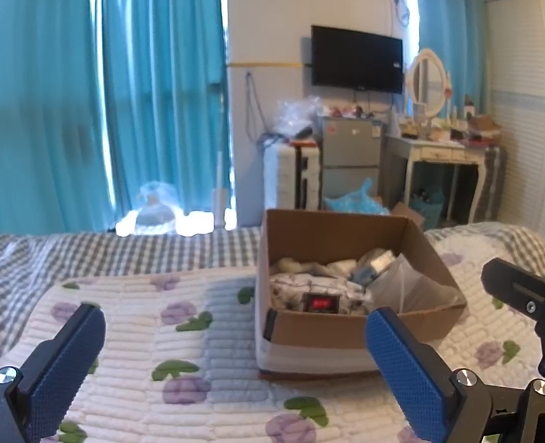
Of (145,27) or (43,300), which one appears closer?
(43,300)

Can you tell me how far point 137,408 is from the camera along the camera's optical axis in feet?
0.85

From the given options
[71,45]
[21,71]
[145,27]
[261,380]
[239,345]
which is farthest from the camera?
[145,27]

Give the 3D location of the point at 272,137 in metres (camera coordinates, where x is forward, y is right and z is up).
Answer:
(2.017, 0.007, 0.543)

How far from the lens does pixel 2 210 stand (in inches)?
36.27

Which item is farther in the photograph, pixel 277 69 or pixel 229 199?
pixel 229 199

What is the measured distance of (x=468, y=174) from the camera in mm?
2149

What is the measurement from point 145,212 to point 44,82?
89.0 cm

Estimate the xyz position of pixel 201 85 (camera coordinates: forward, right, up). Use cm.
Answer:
(203.3, -47.7, 95.4)

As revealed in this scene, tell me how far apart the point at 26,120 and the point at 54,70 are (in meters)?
0.40

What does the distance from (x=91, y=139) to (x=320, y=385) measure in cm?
203.6

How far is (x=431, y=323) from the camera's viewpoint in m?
0.28

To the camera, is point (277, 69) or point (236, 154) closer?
point (277, 69)

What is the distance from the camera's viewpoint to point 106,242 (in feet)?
1.76

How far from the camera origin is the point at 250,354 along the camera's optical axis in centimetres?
34.4

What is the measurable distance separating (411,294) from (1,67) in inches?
58.68

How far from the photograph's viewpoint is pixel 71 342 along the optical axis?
7.5cm

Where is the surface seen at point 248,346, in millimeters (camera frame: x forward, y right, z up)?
(354, -26, -148)

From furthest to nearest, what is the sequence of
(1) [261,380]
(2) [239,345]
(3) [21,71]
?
(3) [21,71]
(2) [239,345]
(1) [261,380]

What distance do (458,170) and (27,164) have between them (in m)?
2.88

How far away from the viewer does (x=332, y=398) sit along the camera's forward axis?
0.30 metres

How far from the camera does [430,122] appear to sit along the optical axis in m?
2.08

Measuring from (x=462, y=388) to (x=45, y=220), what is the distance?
5.427 feet
